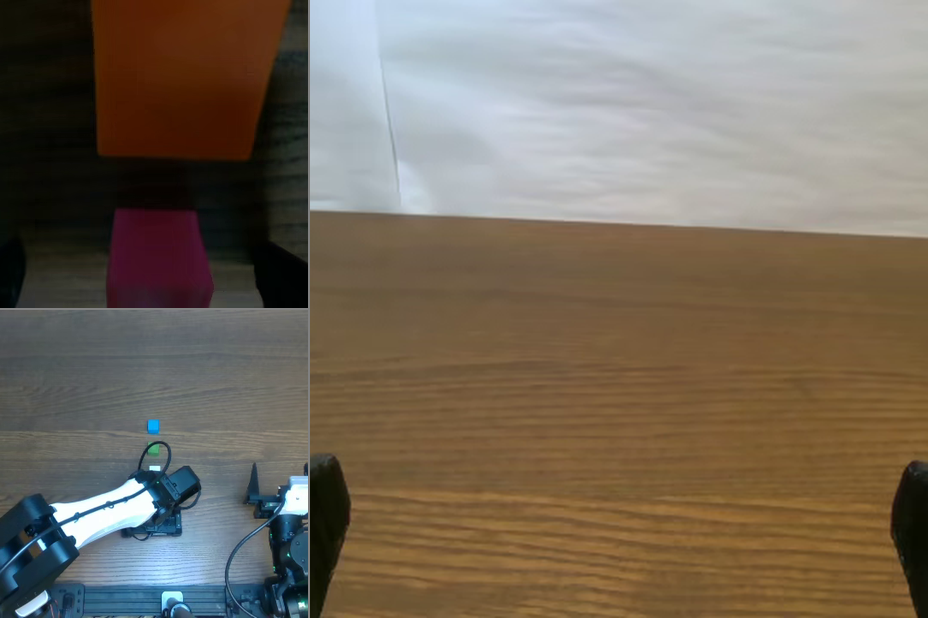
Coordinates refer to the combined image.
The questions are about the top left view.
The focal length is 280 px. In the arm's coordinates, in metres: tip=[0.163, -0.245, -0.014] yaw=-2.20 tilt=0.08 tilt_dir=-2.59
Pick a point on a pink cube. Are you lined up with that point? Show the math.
Pink cube: at (157, 256)
Spot straight below the gripper: (139, 256)
Gap right in the picture ≈ 0.005 m
Gap up in the picture ≈ 0.022 m
Picture right, in the arm's axes = (cos(yaw), sin(yaw)) = (cos(-2.20), sin(-2.20)) = (-0.589, -0.808)
Picture up, in the arm's axes = (-sin(yaw), cos(yaw)) = (0.808, -0.589)
Move = gap right × picture right + gap up × picture up = 0.005 × (-0.589, -0.808) + 0.022 × (0.808, -0.589) = (0.015, -0.017) m
Target = tip + move = (0.163, -0.245) + (0.015, -0.017) = (0.178, -0.262) m
Length of the move = √(0.015² + (-0.017)²) = 0.023 m
Lined up (within 0.02 m)? 0.023 ≥ 0.02, so no
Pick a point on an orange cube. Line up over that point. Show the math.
Orange cube: at (180, 77)
Spot straight below the gripper: (139, 256)
Gap right in the picture ≈ 0.007 m
Gap up in the picture ≈ 0.069 m
Picture right, in the arm's axes = (cos(yaw), sin(yaw)) = (cos(-2.20), sin(-2.20)) = (-0.589, -0.808)
Picture up, in the arm's axes = (-sin(yaw), cos(yaw)) = (0.808, -0.589)
Move = gap right × picture right + gap up × picture up = 0.007 × (-0.589, -0.808) + 0.069 × (0.808, -0.589) = (0.052, -0.046) m
Target = tip + move = (0.163, -0.245) + (0.052, -0.046) = (0.215, -0.291) m
Length of the move = √(0.052² + (-0.046)²) = 0.069 m
Lined up before the move (within 0.02 m)? 0.069 ≥ 0.02, so no
